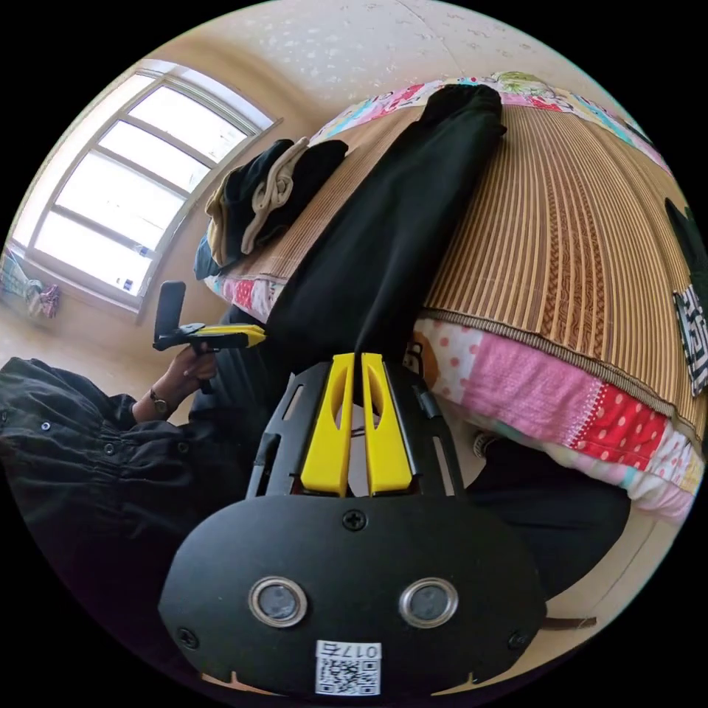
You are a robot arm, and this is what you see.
range to point (422, 342) = 18.5 cm
lens-to-point (422, 442) distance = 7.1 cm
point (234, 220) depth from viewpoint = 38.4 cm
point (296, 415) to point (422, 342) dist = 14.1 cm
direct distance point (234, 220)–point (375, 462) = 57.3 cm
point (375, 462) range from camera = 6.5 cm
closest to lens, point (289, 449) or point (230, 402) = point (289, 449)
point (296, 415) z-depth = 8.1 cm
